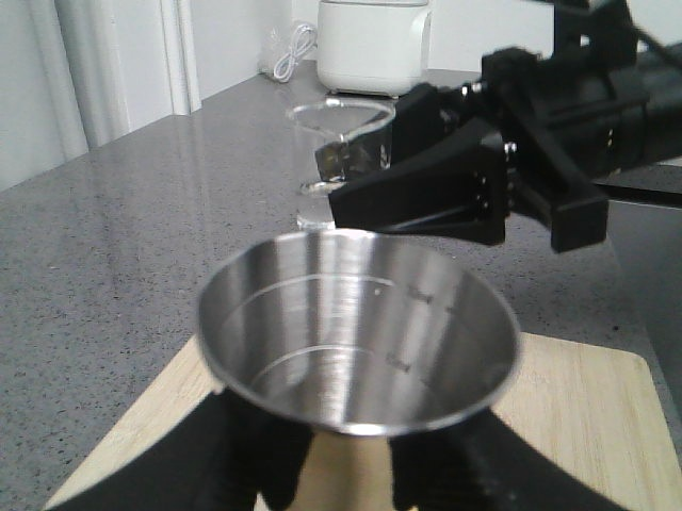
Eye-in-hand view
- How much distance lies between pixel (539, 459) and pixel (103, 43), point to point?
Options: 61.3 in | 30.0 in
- 30.0 in
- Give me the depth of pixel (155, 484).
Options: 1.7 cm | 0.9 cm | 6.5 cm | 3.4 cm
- 6.5 cm
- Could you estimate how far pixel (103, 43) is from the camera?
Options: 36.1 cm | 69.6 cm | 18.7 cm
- 69.6 cm
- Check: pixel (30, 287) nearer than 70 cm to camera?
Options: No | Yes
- Yes
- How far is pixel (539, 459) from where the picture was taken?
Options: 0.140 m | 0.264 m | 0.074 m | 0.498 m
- 0.074 m
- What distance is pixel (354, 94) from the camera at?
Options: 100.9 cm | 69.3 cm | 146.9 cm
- 100.9 cm
